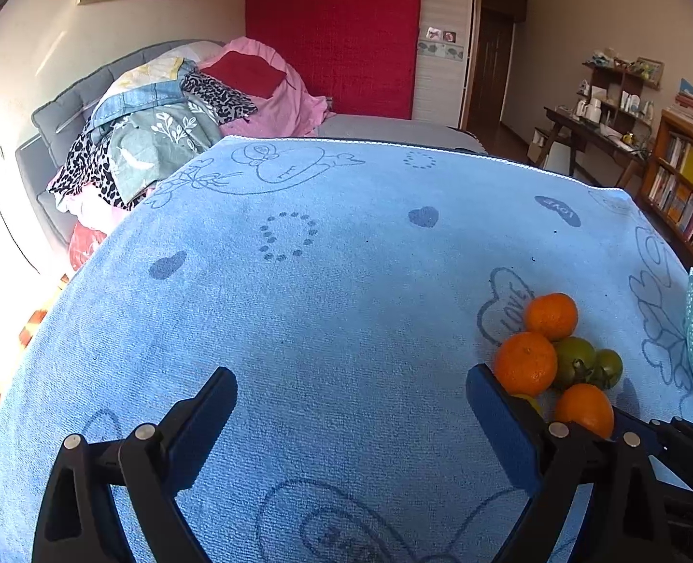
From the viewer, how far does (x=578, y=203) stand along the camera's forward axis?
34.1 cm

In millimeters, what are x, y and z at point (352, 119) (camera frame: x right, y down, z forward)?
(41, -1154, 1898)

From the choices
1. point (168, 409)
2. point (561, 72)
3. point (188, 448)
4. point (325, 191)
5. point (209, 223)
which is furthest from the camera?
point (561, 72)

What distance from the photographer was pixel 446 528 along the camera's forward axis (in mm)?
98

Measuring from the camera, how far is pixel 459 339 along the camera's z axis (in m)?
0.18

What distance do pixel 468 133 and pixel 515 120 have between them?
2903 mm

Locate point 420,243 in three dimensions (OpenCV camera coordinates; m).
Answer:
(0.063, -0.033, 0.248)

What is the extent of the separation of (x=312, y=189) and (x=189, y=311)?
18.3 cm

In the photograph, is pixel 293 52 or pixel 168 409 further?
pixel 293 52

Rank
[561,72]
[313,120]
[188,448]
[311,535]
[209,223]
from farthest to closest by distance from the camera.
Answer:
[561,72] → [313,120] → [209,223] → [311,535] → [188,448]

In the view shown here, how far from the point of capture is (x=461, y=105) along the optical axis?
271.6 centimetres

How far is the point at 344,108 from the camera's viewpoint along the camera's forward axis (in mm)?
2624

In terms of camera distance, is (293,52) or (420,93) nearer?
(293,52)

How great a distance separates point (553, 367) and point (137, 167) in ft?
3.17

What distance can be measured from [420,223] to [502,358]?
0.16 meters

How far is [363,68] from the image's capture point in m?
2.35

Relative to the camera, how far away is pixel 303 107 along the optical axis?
5.304ft

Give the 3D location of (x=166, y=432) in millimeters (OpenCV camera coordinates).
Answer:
(-52, 43, 66)

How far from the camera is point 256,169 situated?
1.120 feet

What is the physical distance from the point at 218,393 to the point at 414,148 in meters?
0.46

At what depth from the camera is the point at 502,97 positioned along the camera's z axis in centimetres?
402.1

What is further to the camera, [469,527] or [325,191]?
[325,191]

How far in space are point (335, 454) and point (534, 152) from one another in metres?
3.25
